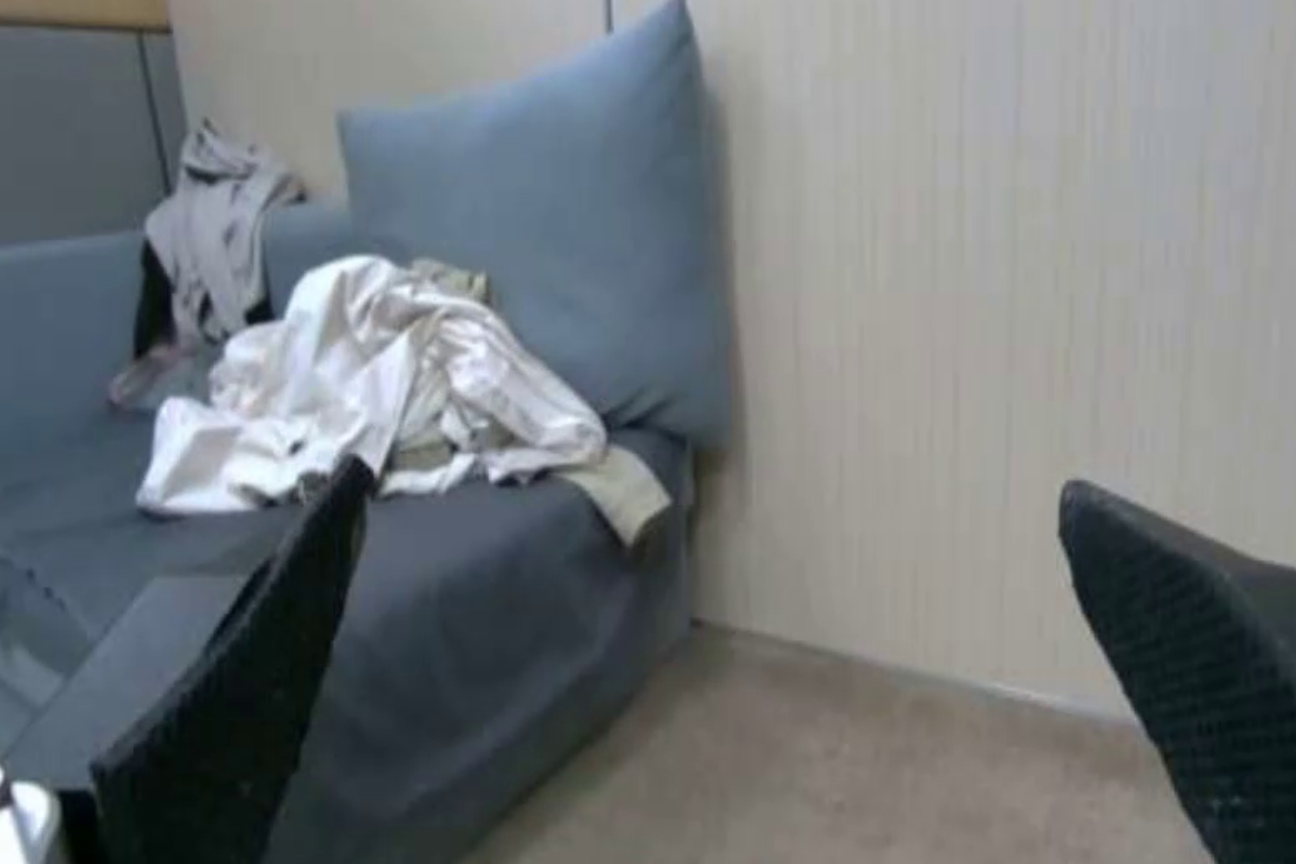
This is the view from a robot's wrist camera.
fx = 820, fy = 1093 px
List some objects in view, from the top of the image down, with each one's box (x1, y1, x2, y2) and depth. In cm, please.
1. gray garment: [145, 120, 302, 349]; 153.5 cm
2. white cloth: [137, 257, 605, 515]; 102.9 cm

